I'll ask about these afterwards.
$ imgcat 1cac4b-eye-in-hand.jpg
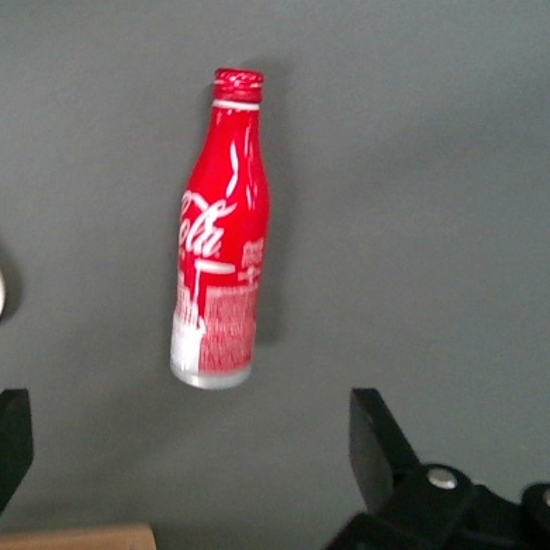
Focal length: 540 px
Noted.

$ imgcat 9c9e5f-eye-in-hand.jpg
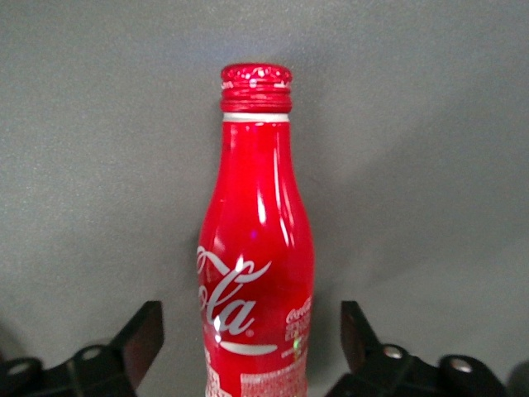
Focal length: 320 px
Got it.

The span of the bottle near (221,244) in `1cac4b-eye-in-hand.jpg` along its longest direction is 183mm.
